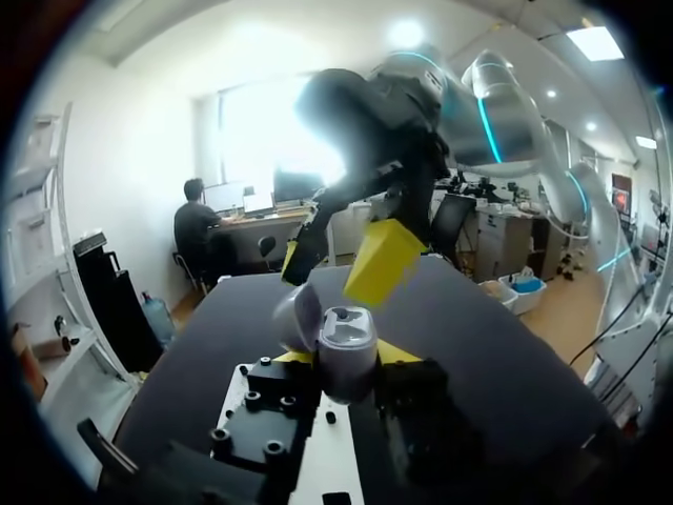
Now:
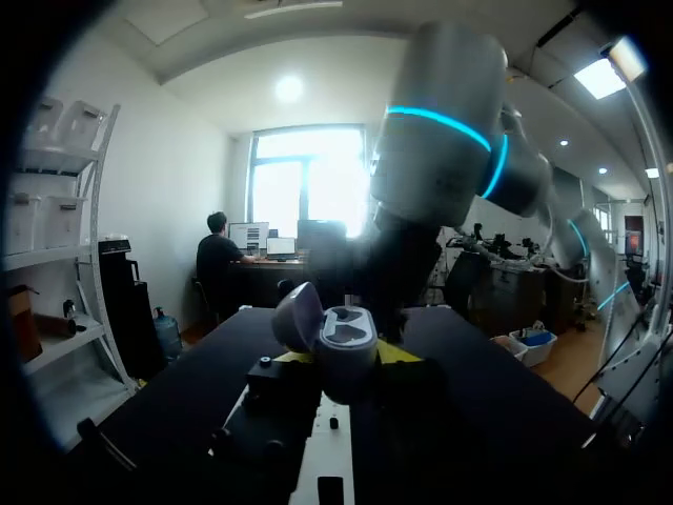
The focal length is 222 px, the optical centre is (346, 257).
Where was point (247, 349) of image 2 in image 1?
[230, 331]
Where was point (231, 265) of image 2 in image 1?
[210, 230]
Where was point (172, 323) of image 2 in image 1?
[160, 304]
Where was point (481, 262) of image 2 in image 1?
[466, 205]
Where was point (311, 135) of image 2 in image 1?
[280, 86]
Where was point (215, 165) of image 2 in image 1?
[181, 133]
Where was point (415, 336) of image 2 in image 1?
[409, 293]
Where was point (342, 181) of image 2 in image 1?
hidden
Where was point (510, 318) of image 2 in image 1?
[498, 262]
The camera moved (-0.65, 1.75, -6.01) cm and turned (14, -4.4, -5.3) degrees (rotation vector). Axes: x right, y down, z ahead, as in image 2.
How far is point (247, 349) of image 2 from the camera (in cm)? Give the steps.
Match in image 1: (230, 331)
Lens distortion: too large to triangulate
Depth by eye: about 40.2 cm
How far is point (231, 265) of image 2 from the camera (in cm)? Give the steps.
Match in image 1: (210, 230)
Lens distortion: too large to triangulate
Depth by eye: about 193.0 cm
